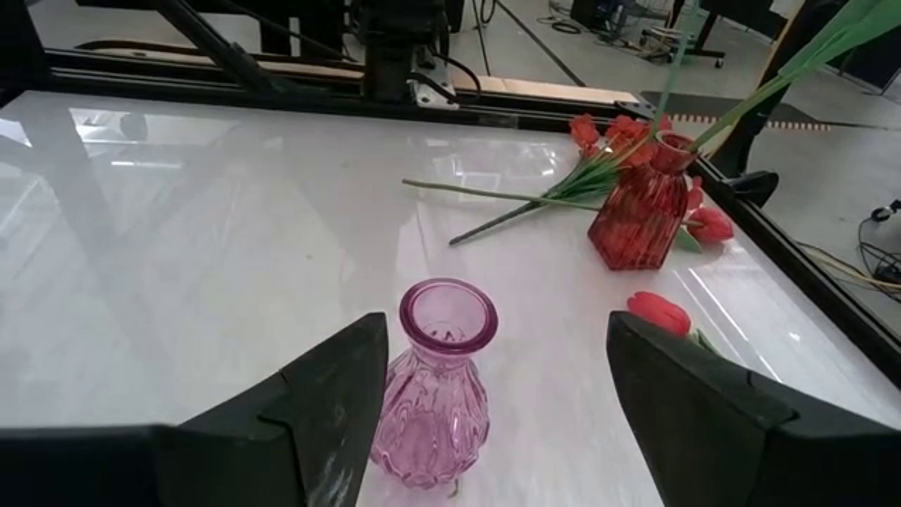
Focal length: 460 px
(1) Which is the more distant of the pink vase at (432, 424) and the red tulip at (649, 307)?
Solution: the red tulip
(2) Any idea how wide the red vase at (634, 230) is?
Solution: 2.3 inches
(3) please estimate depth for the red vase at (634, 230)
Solution: 14.8 inches
(4) The red vase at (634, 230) length?
Solution: 4.6 inches
